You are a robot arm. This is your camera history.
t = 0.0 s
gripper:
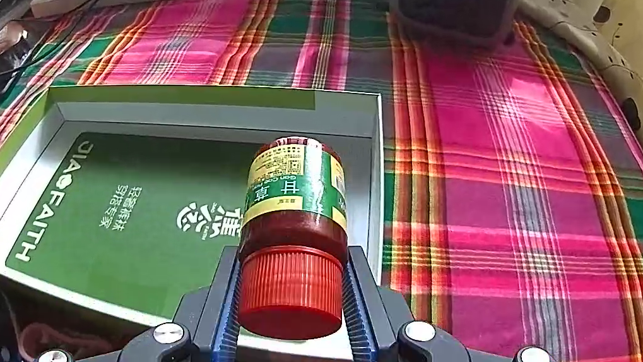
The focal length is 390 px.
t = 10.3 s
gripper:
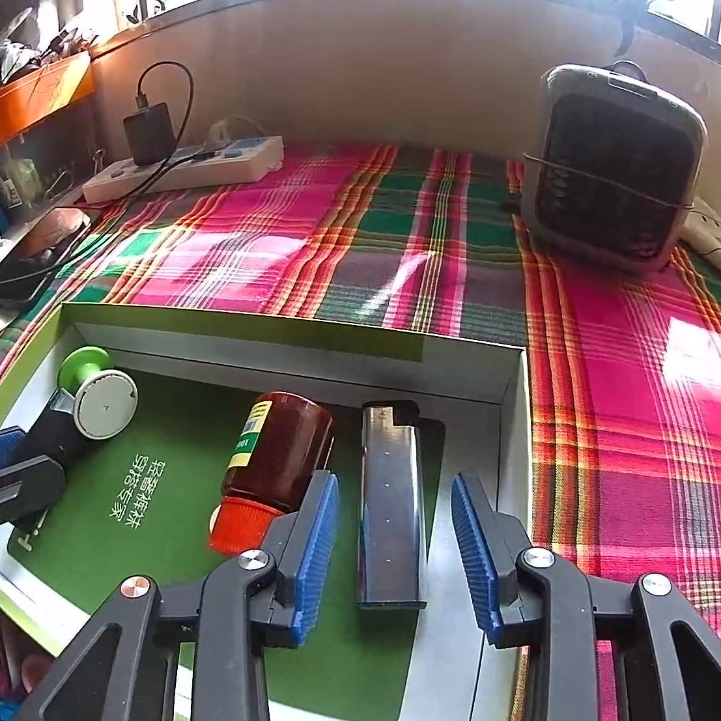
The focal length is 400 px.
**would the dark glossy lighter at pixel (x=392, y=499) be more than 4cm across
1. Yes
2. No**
2

